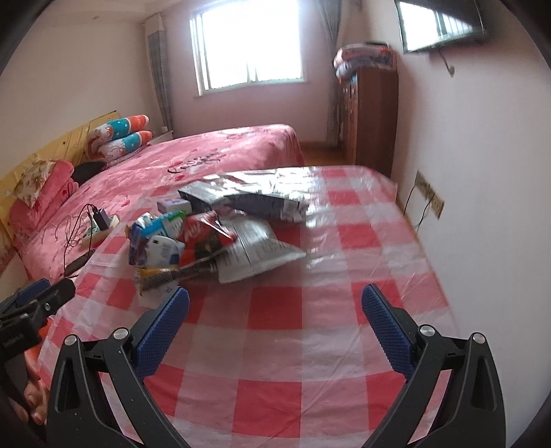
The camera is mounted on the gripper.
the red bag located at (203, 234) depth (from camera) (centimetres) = 23
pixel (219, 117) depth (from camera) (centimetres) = 248
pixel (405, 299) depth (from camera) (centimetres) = 20
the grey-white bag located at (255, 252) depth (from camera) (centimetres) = 23
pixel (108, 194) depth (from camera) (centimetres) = 88
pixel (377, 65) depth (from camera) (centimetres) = 100
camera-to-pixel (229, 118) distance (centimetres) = 247
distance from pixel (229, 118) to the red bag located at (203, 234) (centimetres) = 271
